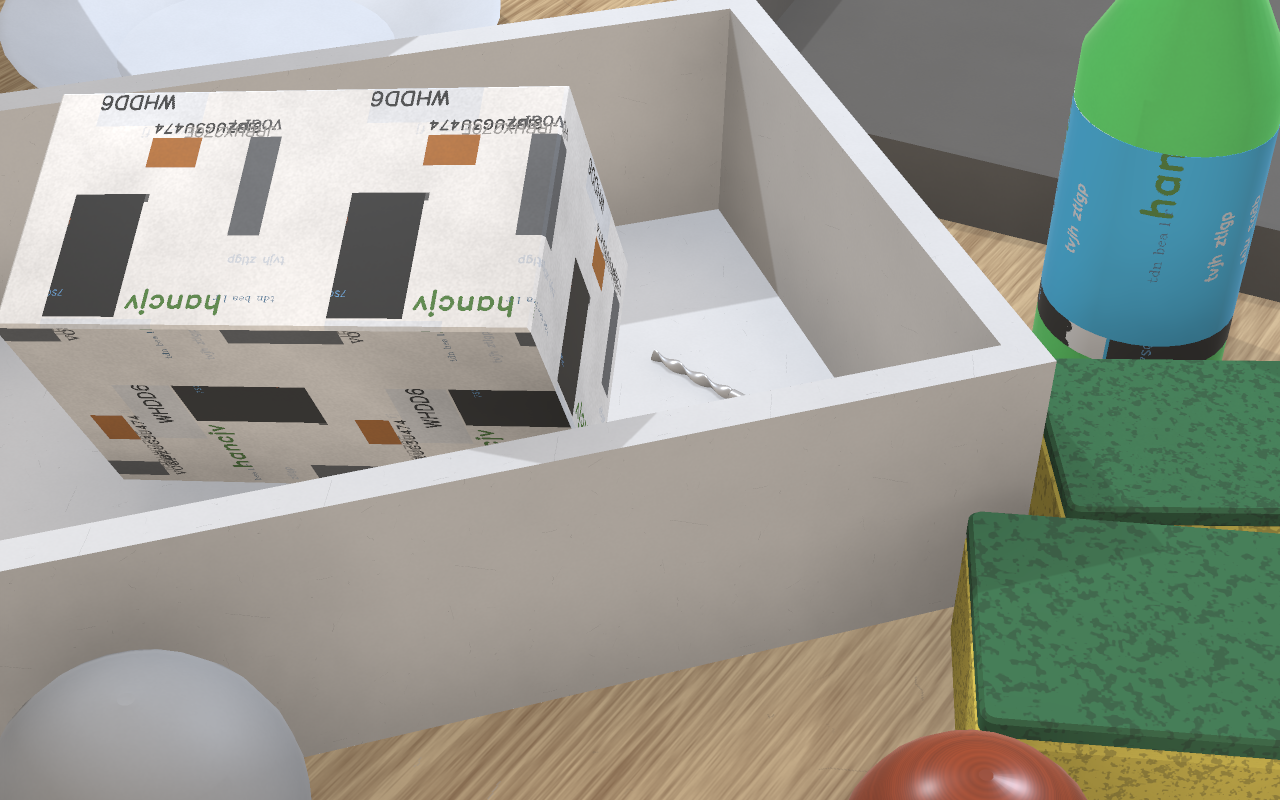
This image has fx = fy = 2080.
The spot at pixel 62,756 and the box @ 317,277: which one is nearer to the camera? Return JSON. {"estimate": "spot at pixel 62,756"}
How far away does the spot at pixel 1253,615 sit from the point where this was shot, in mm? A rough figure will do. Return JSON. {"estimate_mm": 477}
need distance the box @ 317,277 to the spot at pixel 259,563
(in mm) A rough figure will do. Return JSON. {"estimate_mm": 68}
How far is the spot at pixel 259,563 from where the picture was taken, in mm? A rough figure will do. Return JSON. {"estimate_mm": 448}
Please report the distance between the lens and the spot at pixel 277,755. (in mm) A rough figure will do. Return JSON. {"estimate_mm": 419}
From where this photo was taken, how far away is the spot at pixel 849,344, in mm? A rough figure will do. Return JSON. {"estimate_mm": 589}
